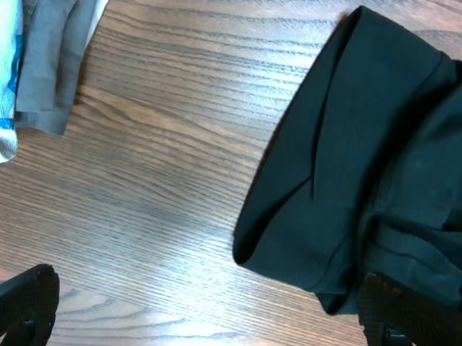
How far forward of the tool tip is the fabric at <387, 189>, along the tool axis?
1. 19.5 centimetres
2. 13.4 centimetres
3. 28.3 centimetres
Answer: 2.
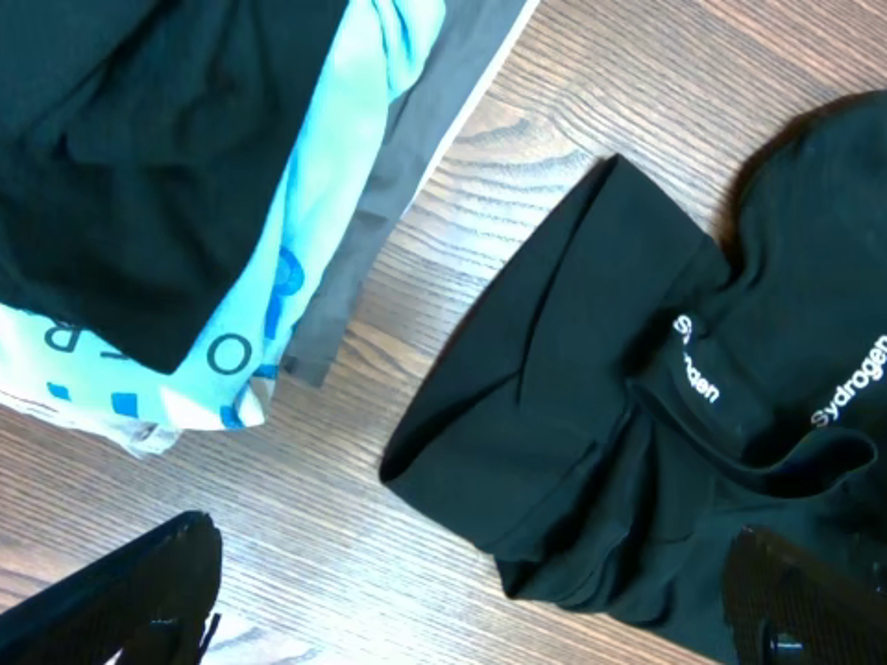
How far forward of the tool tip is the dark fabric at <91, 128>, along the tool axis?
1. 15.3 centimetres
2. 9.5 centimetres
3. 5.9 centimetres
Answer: 2.
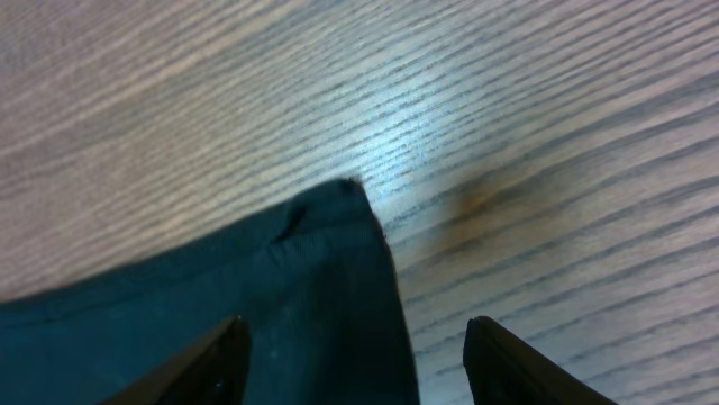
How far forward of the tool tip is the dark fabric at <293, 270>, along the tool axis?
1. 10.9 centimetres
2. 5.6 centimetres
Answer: 2.
